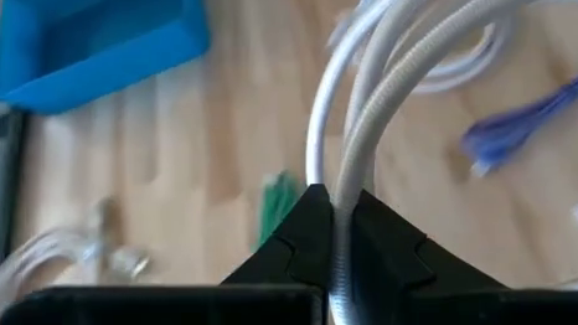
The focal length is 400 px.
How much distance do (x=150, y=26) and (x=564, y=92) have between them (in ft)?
1.566

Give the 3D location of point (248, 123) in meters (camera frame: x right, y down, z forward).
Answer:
(-0.042, -0.041, 0.422)

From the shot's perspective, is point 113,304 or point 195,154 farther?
point 195,154

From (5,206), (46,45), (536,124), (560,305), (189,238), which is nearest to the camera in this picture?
(560,305)

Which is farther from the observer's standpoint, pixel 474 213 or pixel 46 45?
pixel 46 45

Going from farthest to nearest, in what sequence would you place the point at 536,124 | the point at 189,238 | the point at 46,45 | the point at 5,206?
1. the point at 46,45
2. the point at 5,206
3. the point at 189,238
4. the point at 536,124

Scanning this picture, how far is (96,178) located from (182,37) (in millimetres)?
187

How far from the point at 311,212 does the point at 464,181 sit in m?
0.282

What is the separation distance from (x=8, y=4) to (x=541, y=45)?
64.4 cm

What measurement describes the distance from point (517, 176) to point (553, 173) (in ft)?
0.087

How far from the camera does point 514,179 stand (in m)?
0.320

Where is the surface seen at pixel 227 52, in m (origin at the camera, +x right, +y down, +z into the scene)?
(-0.072, -0.129, 0.467)

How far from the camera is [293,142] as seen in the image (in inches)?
15.66

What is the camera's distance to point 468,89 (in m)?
0.358

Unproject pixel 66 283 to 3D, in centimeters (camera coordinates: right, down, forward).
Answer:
(-22.7, 12.3, 42.1)

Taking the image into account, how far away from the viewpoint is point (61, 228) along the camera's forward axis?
17.62 inches

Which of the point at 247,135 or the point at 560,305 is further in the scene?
the point at 247,135

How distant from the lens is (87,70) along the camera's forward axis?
1.522ft

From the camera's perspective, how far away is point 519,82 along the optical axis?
0.345 meters

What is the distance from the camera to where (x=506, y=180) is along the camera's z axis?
0.322 m

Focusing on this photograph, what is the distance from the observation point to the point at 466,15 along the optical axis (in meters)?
0.082

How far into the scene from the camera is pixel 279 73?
17.02 inches

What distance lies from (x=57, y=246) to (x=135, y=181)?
9.8cm
